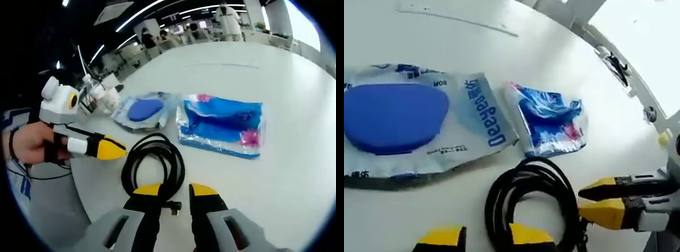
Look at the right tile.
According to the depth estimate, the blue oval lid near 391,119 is 126 millimetres from the camera.
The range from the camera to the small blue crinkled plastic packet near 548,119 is 235 millimetres.
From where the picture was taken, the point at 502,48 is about 333 millimetres away.
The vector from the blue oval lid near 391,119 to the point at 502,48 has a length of 265 millimetres.
